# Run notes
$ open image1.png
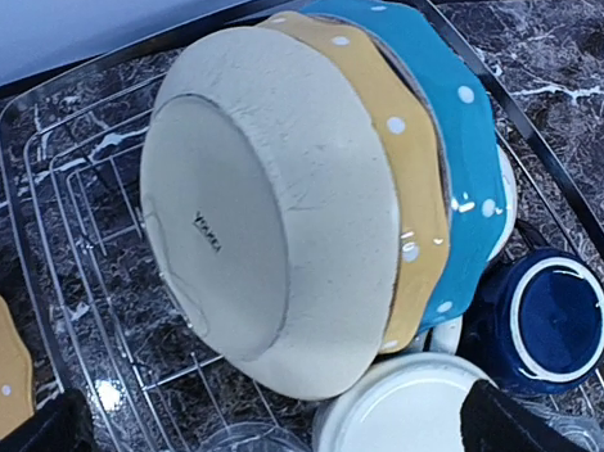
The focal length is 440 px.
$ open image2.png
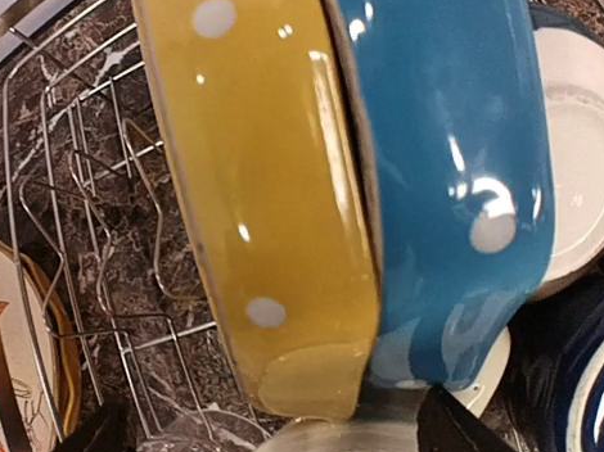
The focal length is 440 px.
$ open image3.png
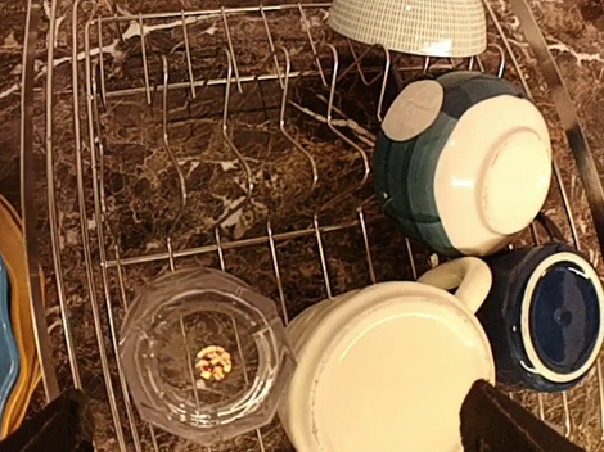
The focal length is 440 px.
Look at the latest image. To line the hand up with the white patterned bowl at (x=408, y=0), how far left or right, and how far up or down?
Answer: Right: 8 cm and up: 9 cm
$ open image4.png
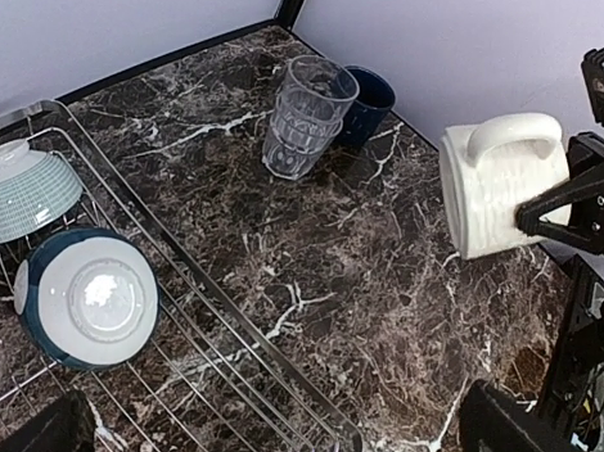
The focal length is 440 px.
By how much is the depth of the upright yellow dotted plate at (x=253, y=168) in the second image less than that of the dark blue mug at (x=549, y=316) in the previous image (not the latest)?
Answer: 12 cm
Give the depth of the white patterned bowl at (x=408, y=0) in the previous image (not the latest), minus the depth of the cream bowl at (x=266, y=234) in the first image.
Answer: 6 cm
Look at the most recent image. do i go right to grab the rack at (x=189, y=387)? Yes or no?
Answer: No
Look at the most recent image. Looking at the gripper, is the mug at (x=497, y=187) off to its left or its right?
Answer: Right
